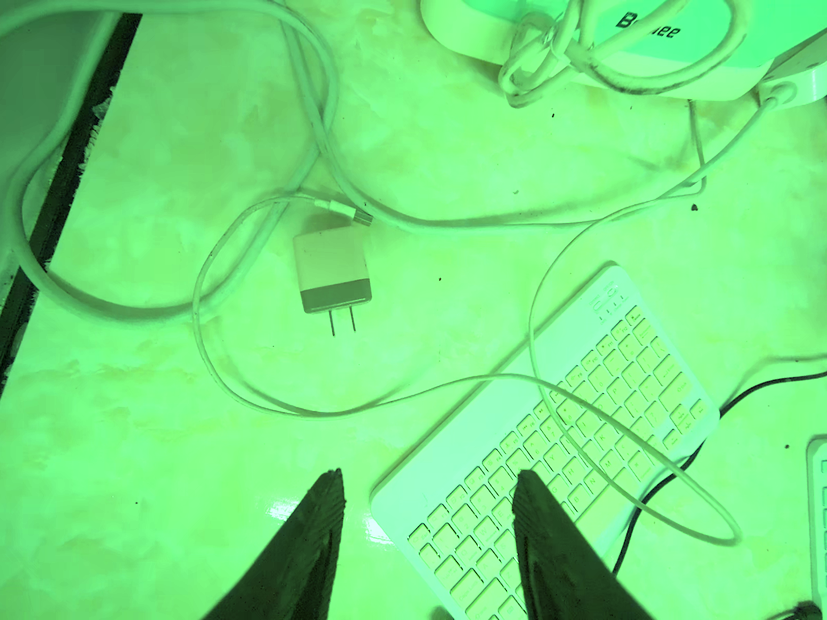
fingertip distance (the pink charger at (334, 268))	14.0 centimetres
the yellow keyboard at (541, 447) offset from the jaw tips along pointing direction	11.4 centimetres
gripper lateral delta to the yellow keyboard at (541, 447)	right 8.4 centimetres
